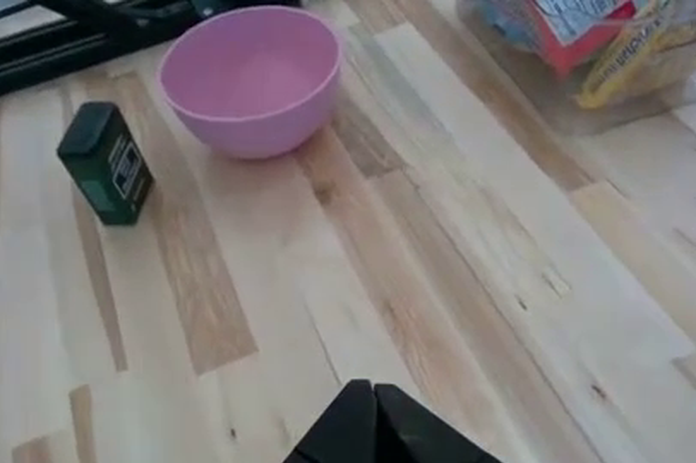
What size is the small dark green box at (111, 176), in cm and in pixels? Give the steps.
True size ≈ 9.1 cm
Edges: (77, 111), (134, 220)
Size in the image = √((134 − 77)² + (220 − 111)²) = 123 px
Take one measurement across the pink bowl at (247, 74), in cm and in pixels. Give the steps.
True size ≈ 14.6 cm
Edges: (162, 82), (338, 82)
Size in the image = 338 − 162 = 176 px
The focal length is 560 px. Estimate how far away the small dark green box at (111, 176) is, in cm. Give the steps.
Depth = focal length × true size / size in the image = 560 × 9.1 / 123 = 41.4 cm
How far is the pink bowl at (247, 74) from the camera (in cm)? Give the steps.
Depth = focal length × true size / size in the image = 560 × 14.6 / 176 = 46.5 cm
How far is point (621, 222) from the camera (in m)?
0.413
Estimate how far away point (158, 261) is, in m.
0.441
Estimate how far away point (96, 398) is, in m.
0.383
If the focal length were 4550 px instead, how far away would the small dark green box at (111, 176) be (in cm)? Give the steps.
Depth = focal length × true size / size in the image = 4550 × 9.1 / 123 = 336.6 cm
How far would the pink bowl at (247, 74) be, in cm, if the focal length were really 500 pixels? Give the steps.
Depth = focal length × true size / size in the image = 500 × 14.6 / 176 = 41.5 cm
